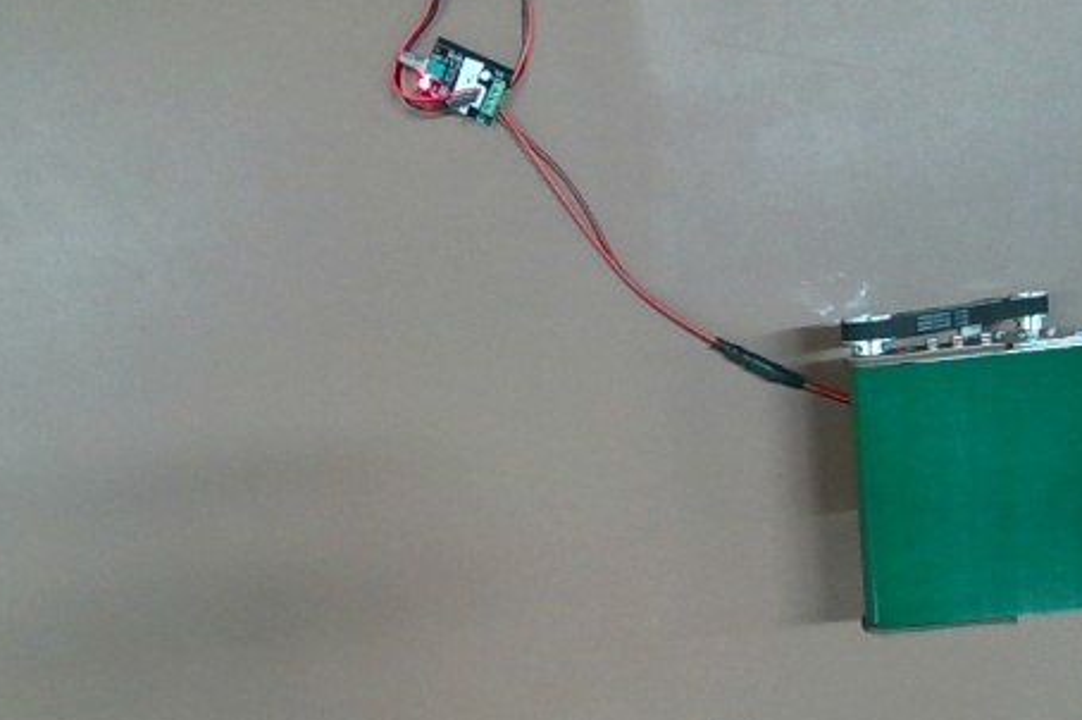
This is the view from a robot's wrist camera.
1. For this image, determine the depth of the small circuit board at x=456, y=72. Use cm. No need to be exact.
54 cm.
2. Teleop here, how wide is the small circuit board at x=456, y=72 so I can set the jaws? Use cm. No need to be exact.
3 cm.
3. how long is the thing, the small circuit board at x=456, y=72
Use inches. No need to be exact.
2 in.
